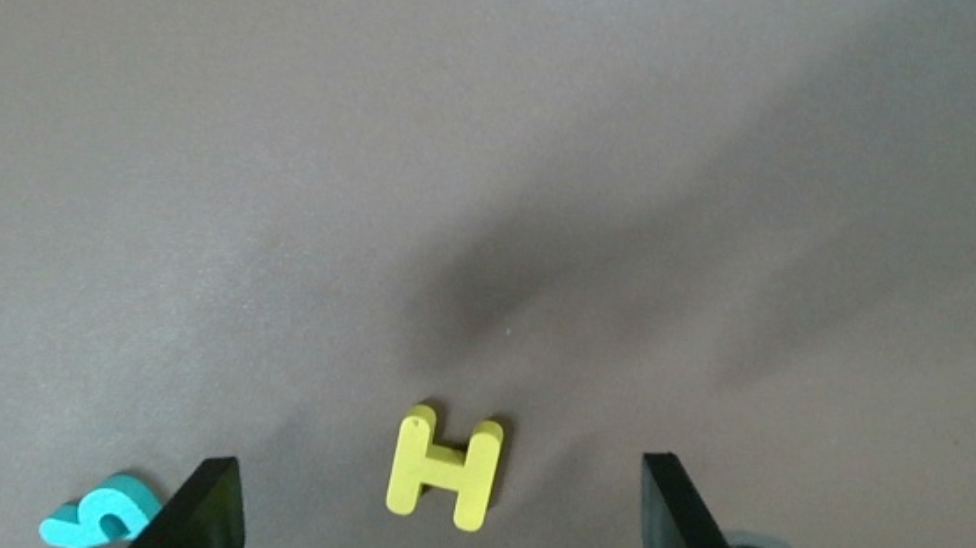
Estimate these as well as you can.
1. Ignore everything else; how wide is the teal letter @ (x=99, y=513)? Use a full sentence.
Width-wise, the teal letter @ (x=99, y=513) comes in at 1.7 cm.
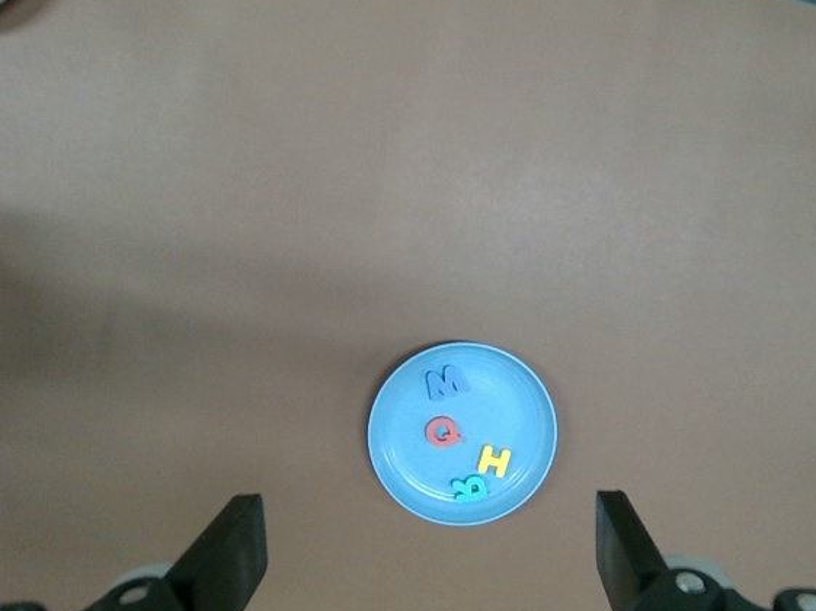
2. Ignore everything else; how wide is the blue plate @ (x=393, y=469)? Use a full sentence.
Width-wise, the blue plate @ (x=393, y=469) comes in at 19.9 cm.
